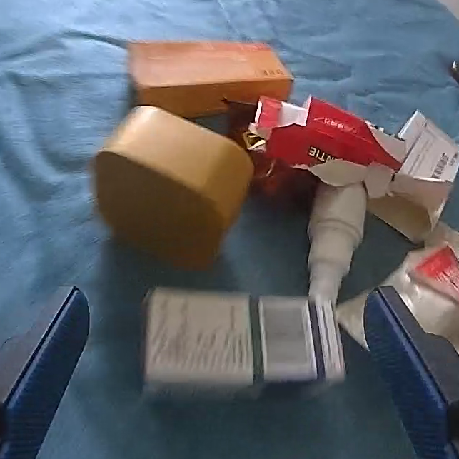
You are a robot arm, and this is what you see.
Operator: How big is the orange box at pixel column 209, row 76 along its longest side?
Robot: 10.8 centimetres
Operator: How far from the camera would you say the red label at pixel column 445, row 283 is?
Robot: 18.8 centimetres
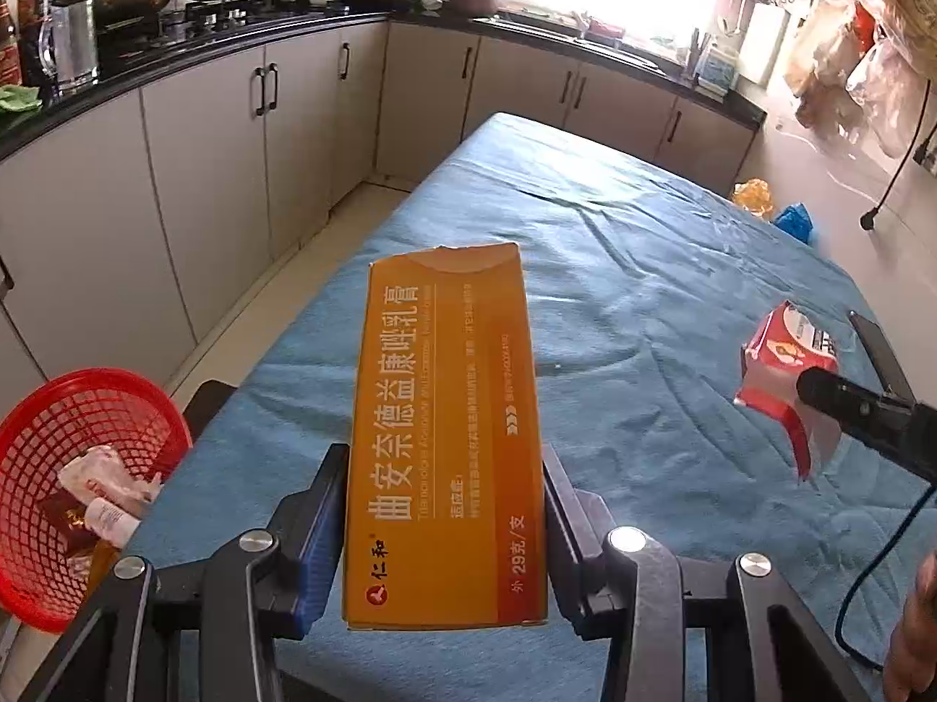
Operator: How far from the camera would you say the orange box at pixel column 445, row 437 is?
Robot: 10.5 centimetres
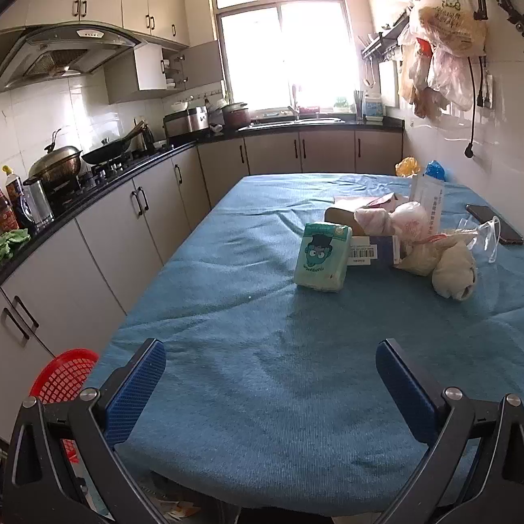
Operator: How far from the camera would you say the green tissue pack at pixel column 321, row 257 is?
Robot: 27.1 centimetres
